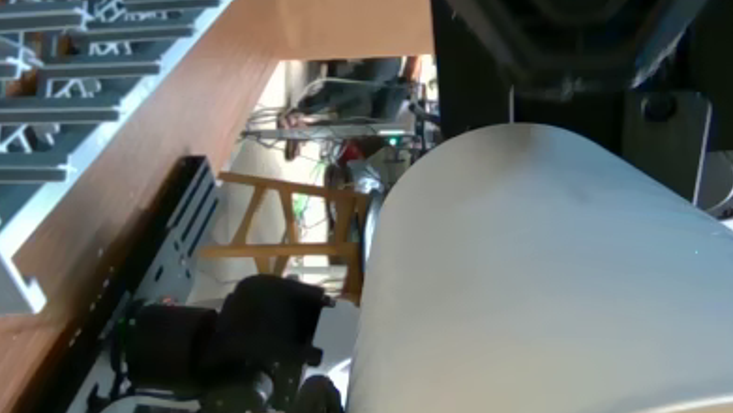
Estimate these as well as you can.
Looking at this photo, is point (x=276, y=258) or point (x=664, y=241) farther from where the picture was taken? Point (x=276, y=258) sits farther back.
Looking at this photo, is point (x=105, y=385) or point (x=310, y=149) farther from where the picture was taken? Point (x=310, y=149) sits farther back.
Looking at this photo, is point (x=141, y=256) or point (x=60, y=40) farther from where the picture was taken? Point (x=141, y=256) sits farther back.
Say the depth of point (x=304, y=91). 3134 mm or so.
